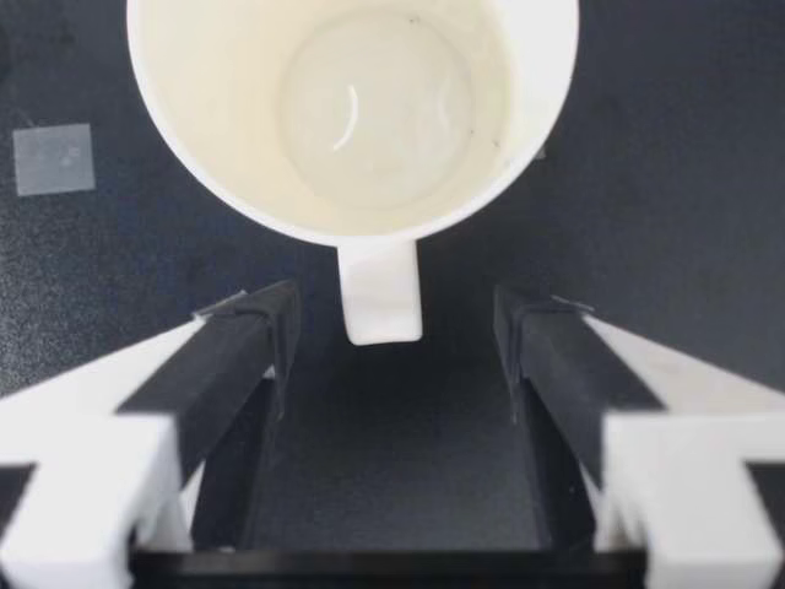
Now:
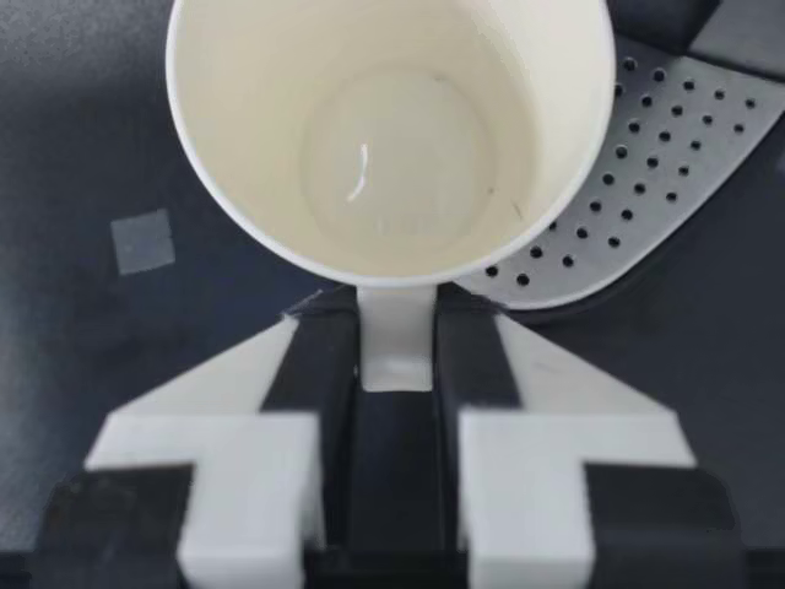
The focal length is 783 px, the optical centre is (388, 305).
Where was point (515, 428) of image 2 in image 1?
moved
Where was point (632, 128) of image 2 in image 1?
out of view
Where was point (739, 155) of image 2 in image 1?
out of view
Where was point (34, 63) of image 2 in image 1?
out of view
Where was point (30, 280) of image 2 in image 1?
out of view
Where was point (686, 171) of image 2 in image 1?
out of view
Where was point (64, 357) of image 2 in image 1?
out of view
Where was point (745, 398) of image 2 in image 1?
out of view
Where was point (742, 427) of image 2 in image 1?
out of view
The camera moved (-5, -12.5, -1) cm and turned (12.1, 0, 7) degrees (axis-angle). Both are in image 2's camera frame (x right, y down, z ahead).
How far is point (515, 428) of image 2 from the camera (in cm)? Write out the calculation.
In image 1: it moved, so can't triangulate
Depth ~ 6.9 cm
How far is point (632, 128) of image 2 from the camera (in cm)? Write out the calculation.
In image 1: out of view, so can't triangulate
Depth ~ 23.5 cm
